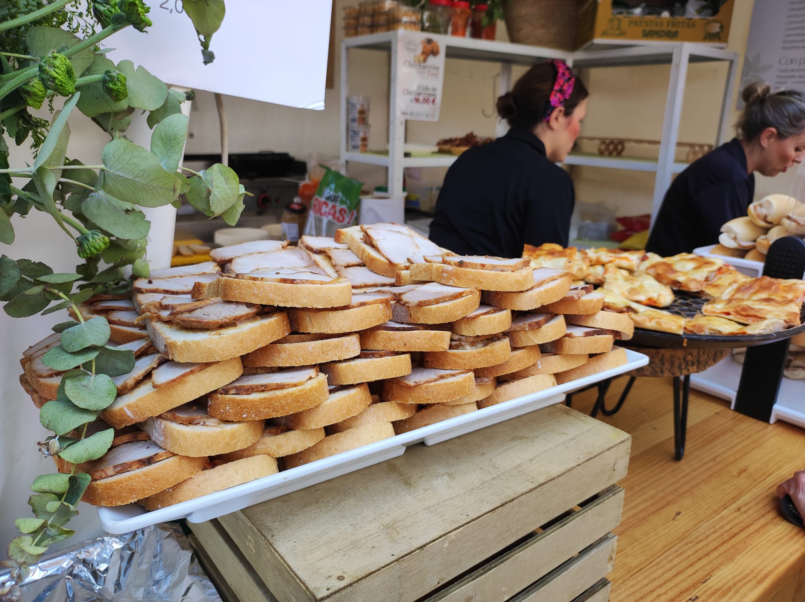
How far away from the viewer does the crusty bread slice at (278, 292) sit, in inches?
I'd estimate 24.1 in.
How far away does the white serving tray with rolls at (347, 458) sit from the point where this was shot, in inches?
23.3 in, roughly.
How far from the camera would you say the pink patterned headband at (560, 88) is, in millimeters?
I'd estimate 1572 mm.
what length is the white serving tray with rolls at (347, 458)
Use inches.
Estimated 18.4 in.
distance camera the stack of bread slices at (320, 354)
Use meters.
About 0.626 m.
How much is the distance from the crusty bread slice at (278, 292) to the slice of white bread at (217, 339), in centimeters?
Somewhere around 7.0 cm.
